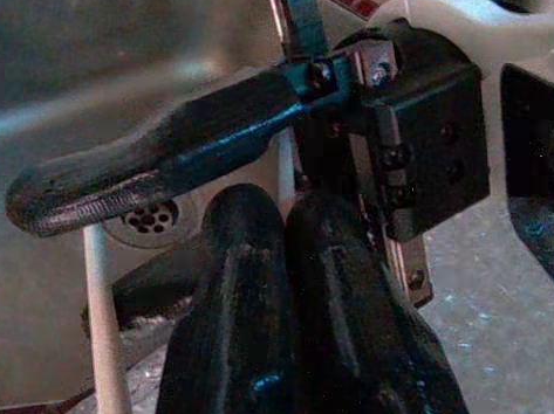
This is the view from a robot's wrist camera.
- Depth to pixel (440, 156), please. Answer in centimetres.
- About 10.8 centimetres
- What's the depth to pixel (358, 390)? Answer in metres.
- About 0.059 metres
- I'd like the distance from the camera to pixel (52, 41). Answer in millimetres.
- About 385 millimetres
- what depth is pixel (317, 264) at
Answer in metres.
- About 0.074 metres
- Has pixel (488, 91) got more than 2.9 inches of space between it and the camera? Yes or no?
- Yes
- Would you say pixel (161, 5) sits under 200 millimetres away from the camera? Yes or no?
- No
